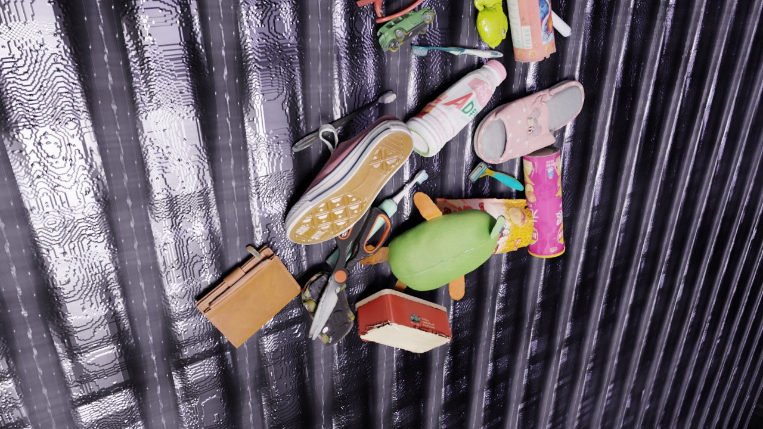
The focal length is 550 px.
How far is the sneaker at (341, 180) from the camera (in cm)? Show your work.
Edge pixels: (398, 119), (302, 244)
Actual span parallel to the image plane ≈ 22.7 cm
Span in pixels = sqrt((398 - 302)^2 + (244 - 119)^2) = 158 px
Depth = focal length * actual span / span in pixels = 550 * 22.7 / 158 = 79.0 cm
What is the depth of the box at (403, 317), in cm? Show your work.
Edge pixels: (355, 310), (451, 332)
Actual span parallel to the image plane ≈ 17.0 cm
Span in pixels = sqrt((451 - 355)^2 + (332 - 310)^2) = 98 px
Depth = focal length * actual span / span in pixels = 550 * 17.0 / 98 = 95.4 cm
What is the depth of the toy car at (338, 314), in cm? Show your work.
Edge pixels: (315, 273), (343, 338)
Actual span parallel to the image plane ≈ 11.3 cm
Span in pixels = sqrt((343 - 315)^2 + (338 - 273)^2) = 71 px
Depth = focal length * actual span / span in pixels = 550 * 11.3 / 71 = 87.5 cm
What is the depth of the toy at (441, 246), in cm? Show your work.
Edge pixels: (361, 262), (504, 220)
Actual span parallel to the image plane ≈ 25.3 cm
Span in pixels = sqrt((504 - 361)^2 + (262 - 220)^2) = 149 px
Depth = focal length * actual span / span in pixels = 550 * 25.3 / 149 = 93.4 cm
